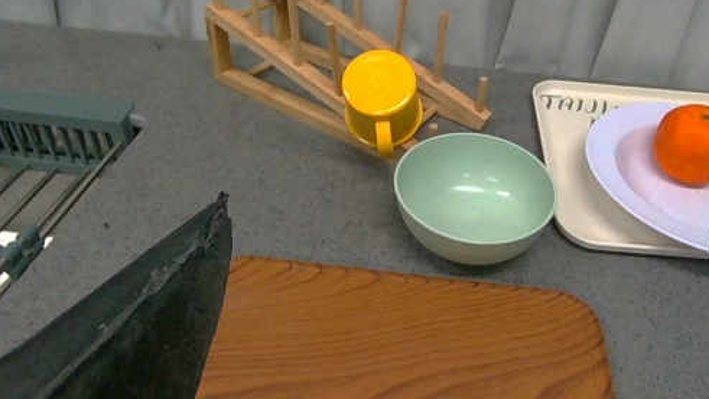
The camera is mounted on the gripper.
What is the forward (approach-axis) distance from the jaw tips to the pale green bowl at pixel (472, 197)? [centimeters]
35.1 centimeters
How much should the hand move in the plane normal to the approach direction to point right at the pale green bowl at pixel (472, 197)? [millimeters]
Right: 45 millimeters, then down: 266 millimeters
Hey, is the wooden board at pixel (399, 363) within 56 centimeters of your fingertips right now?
Yes
